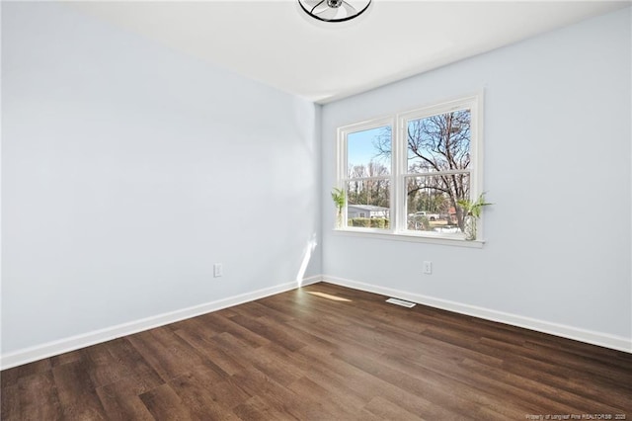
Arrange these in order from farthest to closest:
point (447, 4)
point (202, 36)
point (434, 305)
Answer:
point (434, 305)
point (202, 36)
point (447, 4)

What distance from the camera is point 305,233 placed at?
408 cm

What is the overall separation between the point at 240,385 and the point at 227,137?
7.71 ft

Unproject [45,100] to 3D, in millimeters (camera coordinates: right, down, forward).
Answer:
(-1933, -788, 2152)

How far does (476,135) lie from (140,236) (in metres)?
3.23

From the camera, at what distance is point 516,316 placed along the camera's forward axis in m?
2.68

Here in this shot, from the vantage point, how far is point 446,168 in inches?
125

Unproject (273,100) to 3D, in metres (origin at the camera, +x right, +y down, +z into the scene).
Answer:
(-0.52, -1.34, 3.65)

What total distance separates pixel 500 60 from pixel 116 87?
132 inches

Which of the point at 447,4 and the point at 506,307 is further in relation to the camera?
the point at 506,307

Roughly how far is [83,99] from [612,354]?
14.3 ft

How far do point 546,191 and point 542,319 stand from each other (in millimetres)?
1091

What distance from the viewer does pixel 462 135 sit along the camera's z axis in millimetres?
3076

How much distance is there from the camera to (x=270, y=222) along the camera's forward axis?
3637mm

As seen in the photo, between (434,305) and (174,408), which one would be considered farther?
(434,305)

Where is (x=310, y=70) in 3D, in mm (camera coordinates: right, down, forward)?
(-58, -1483, 3191)

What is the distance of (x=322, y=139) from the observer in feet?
14.1

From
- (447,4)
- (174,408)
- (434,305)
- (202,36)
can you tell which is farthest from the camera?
(434,305)

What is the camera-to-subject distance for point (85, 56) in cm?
231

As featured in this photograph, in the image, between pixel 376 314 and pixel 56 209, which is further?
pixel 376 314

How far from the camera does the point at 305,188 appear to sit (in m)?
4.09

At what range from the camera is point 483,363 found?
206cm

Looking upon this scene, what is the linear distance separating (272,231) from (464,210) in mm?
2146
